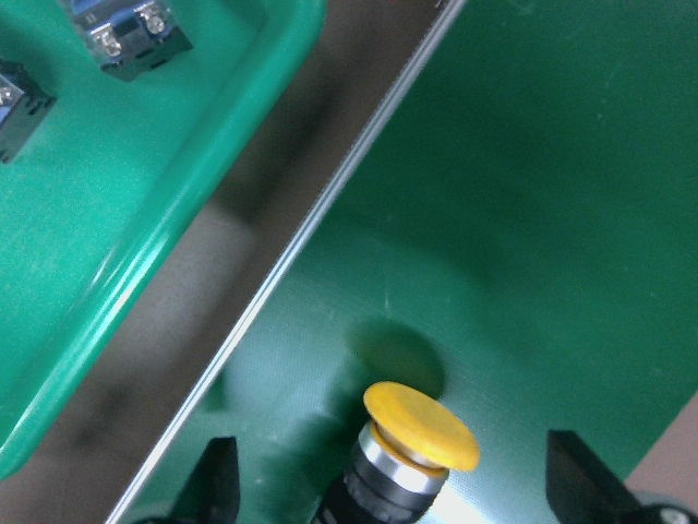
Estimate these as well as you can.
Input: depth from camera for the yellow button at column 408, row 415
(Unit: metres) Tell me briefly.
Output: The distance from the camera to the yellow button at column 408, row 415 is 0.153 m.
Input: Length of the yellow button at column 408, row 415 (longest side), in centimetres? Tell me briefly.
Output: End to end, the yellow button at column 408, row 415 spans about 3.9 cm.
